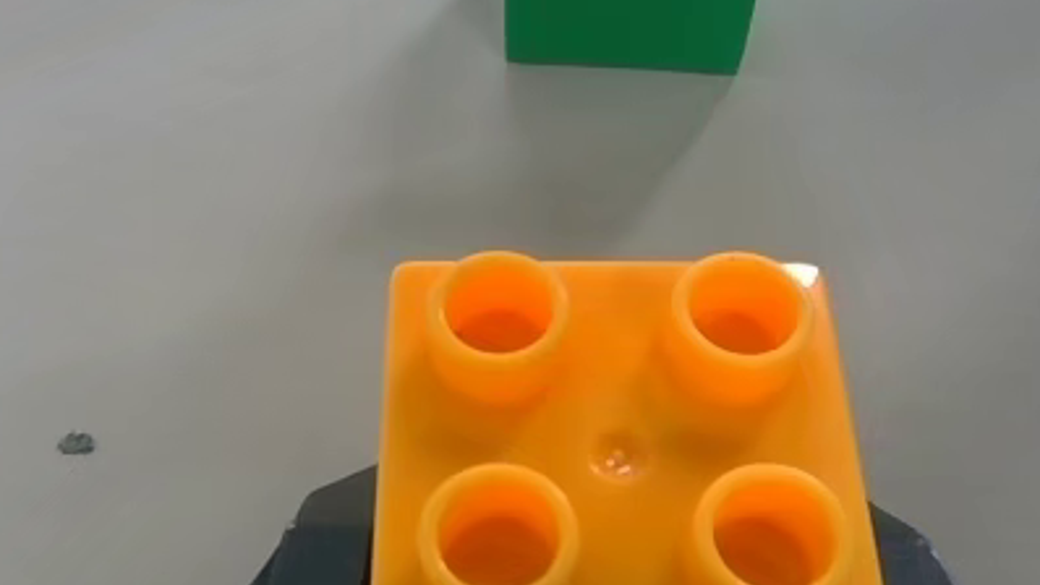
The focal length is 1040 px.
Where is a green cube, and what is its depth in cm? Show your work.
Location: (604, 3)
Edge pixels: (508, 0), (750, 11)
Size in the image = sqrt((750 - 508)^2 + (11 - 0)^2) = 242 px
True size ≈ 3.3 cm
Depth = focal length * true size / size in the image = 1040 * 3.3 / 242 = 14.2 cm
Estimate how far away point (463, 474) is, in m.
0.067
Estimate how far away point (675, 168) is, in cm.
14.1
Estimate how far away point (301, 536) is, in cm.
8.2
